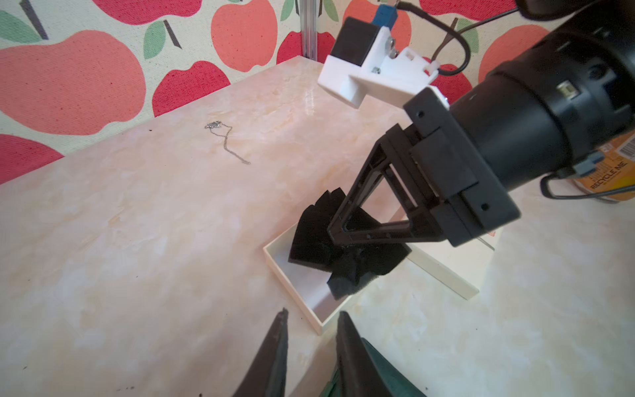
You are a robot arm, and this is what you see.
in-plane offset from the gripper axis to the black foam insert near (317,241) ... 0.4 centimeters right / 2.4 centimeters down
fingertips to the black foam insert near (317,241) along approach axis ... 8.1 centimeters
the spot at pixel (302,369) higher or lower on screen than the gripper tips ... lower
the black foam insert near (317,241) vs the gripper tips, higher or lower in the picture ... higher
